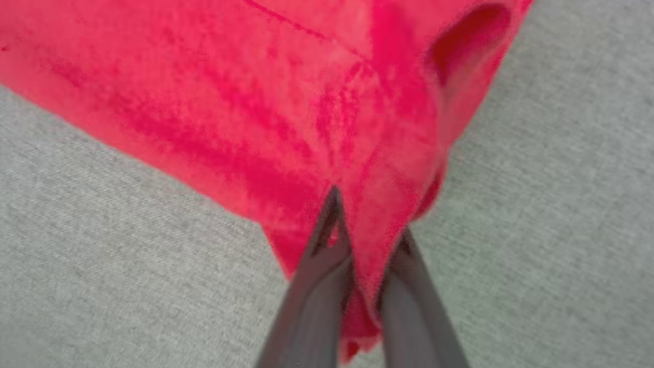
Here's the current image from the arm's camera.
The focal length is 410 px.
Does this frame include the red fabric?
yes
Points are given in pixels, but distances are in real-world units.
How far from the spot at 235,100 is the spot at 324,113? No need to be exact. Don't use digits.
twenty-nine millimetres
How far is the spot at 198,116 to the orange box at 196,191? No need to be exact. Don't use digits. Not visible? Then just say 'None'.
None
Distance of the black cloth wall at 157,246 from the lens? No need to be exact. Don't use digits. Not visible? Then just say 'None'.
None
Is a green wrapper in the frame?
no
